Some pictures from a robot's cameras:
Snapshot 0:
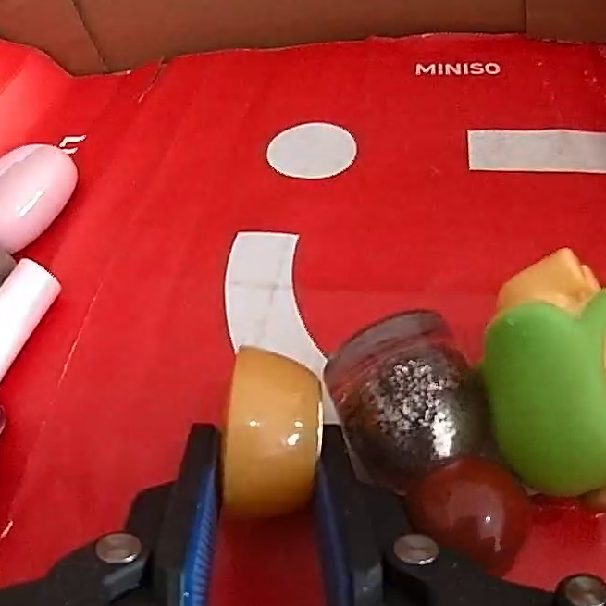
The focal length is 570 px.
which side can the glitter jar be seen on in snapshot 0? Right.
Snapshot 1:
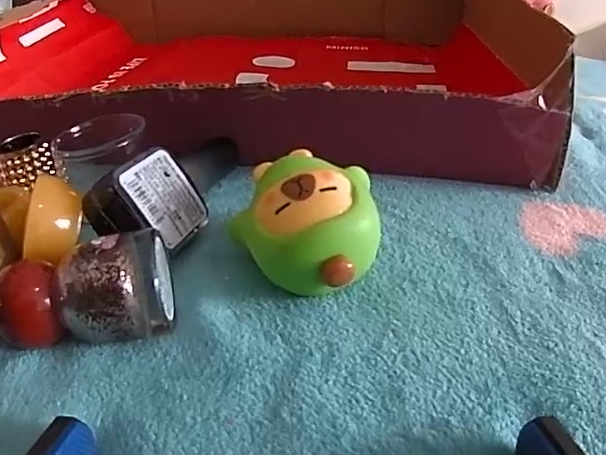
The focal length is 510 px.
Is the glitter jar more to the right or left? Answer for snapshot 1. Left.
